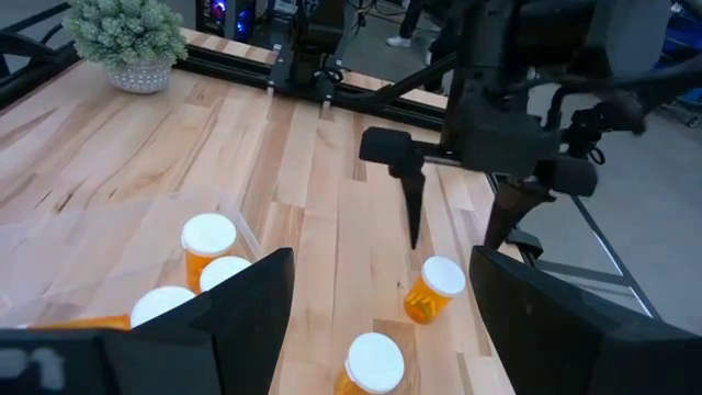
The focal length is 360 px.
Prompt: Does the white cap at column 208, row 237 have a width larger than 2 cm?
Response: Yes.

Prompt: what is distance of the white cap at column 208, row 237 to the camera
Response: Around 12.2 in.

